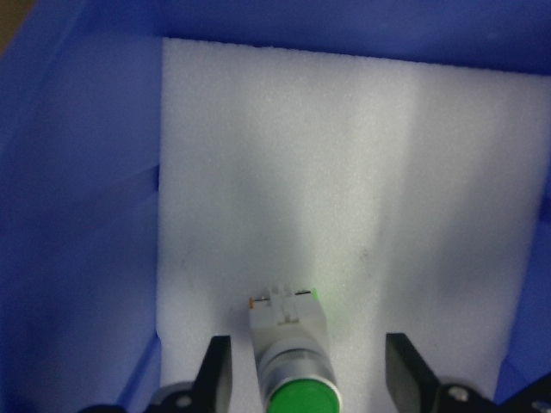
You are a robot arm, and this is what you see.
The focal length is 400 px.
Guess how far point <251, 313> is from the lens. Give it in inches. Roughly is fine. It's about 8 inches away.
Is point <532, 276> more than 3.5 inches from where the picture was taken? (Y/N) Y
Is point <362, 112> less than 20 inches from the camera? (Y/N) Y
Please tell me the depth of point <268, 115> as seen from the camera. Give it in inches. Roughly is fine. The camera is 8 inches from point <268, 115>.
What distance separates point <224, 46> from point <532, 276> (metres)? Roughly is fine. approx 0.20 metres
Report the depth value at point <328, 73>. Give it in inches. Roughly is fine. Around 8 inches.
